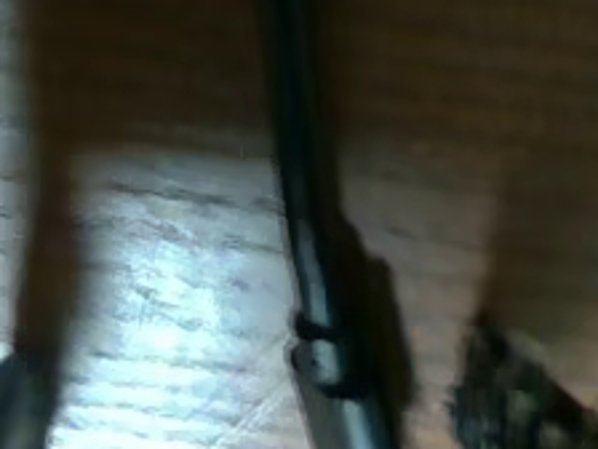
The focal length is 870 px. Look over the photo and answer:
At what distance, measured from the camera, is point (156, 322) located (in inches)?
3.66

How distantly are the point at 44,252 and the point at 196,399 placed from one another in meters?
0.025

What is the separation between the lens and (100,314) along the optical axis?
3.61 inches

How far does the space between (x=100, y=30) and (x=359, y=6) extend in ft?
0.075

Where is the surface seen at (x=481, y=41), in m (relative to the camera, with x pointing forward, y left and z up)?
(0.077, -0.016, 0.016)

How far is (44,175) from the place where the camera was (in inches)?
3.21

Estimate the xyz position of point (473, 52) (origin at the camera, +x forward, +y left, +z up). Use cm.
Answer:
(7.8, -1.5, 1.5)

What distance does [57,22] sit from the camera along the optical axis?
0.239 feet

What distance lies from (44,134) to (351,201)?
0.099ft

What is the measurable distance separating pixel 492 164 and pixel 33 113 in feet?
0.143

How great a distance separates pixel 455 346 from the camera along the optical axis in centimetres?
9.8

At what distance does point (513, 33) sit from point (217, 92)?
27 mm

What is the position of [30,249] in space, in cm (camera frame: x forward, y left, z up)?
(8.7, 2.7, -0.3)

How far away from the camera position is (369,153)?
0.083 metres

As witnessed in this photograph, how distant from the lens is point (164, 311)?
92mm

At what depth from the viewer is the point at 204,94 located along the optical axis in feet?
0.256

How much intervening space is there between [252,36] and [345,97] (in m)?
0.010

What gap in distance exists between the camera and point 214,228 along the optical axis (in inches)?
3.41
